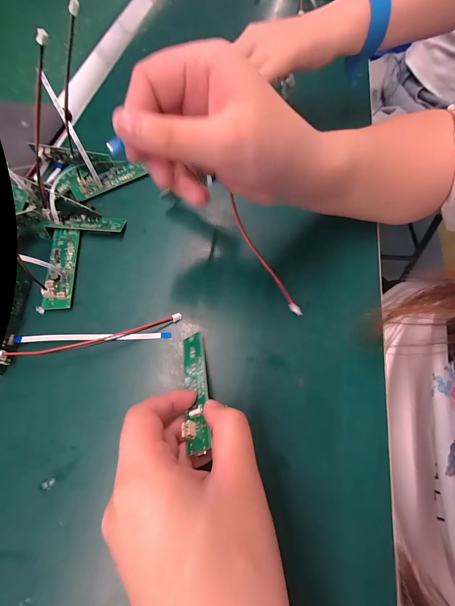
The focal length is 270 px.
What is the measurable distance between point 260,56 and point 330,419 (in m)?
0.32

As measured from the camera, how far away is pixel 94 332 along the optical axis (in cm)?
21.0

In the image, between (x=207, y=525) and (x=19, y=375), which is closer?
(x=207, y=525)

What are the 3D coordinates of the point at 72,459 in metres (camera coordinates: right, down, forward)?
(-0.102, 0.104, 0.176)

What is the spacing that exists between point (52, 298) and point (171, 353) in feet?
0.35

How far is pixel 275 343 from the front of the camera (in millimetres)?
217

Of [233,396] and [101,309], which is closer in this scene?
[233,396]

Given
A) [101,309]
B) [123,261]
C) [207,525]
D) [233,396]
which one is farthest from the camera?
[123,261]

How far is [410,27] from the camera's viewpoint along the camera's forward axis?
0.873 feet

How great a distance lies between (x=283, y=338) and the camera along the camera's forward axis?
0.719ft

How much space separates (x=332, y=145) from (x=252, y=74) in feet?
0.19

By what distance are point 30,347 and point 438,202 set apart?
37.2cm

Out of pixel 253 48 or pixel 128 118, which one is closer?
pixel 128 118

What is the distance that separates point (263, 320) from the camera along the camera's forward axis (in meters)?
0.23

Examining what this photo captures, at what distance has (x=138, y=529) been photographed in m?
0.10

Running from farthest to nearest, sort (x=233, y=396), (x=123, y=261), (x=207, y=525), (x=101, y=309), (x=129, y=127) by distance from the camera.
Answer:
(x=123, y=261) → (x=101, y=309) → (x=233, y=396) → (x=129, y=127) → (x=207, y=525)

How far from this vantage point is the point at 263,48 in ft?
0.81

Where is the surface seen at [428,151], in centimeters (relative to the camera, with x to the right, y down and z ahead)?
(16.3, -12.3, 21.6)

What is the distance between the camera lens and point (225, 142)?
0.431ft

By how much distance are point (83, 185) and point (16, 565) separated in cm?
28.9

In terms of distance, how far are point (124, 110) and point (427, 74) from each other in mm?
697

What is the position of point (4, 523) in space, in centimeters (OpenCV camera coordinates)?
(-13.5, 13.4, 16.1)

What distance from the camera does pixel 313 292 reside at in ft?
0.79
